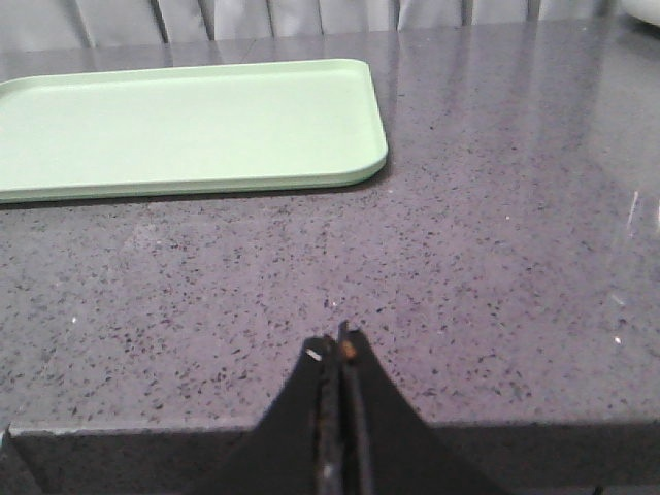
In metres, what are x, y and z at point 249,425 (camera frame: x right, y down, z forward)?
(-0.026, 0.064, 0.173)

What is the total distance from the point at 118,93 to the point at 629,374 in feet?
1.576

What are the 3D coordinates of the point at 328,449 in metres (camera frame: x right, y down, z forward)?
(0.000, 0.033, 0.079)

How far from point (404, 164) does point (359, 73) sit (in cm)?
20.2

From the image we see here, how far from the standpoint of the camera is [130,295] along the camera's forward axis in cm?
23.7

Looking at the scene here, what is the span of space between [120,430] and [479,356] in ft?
0.431

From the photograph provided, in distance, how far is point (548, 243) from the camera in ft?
0.826

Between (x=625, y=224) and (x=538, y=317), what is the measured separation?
0.307ft

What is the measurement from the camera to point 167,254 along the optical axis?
265 millimetres

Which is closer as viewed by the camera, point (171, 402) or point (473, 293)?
point (171, 402)

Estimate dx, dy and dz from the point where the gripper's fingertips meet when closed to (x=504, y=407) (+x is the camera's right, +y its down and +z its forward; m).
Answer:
(0.057, 0.026, 0.056)

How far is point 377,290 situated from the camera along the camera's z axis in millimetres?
229

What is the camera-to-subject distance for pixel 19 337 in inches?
8.55

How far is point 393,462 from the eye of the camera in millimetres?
67

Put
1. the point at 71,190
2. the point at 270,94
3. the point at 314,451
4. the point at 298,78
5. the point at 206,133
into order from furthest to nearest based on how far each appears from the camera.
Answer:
the point at 298,78
the point at 270,94
the point at 206,133
the point at 71,190
the point at 314,451

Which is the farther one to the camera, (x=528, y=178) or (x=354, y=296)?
(x=528, y=178)

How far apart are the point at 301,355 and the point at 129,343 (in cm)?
13.3

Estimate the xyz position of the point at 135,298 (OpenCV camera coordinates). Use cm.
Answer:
(-8.8, 2.9, 23.4)

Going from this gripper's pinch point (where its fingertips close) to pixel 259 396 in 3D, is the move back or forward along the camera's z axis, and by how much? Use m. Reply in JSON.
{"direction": "forward", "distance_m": 0.067}

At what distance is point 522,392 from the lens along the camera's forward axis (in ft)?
0.583

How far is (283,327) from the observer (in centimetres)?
21.3

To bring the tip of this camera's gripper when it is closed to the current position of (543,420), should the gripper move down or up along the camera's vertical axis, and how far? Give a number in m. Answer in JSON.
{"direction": "down", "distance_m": 0.029}

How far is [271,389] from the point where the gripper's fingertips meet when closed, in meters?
0.077

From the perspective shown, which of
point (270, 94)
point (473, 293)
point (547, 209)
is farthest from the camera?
point (270, 94)

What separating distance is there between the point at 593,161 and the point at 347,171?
6.25 inches

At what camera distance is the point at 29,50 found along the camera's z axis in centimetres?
72.7

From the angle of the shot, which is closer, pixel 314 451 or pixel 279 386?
pixel 314 451
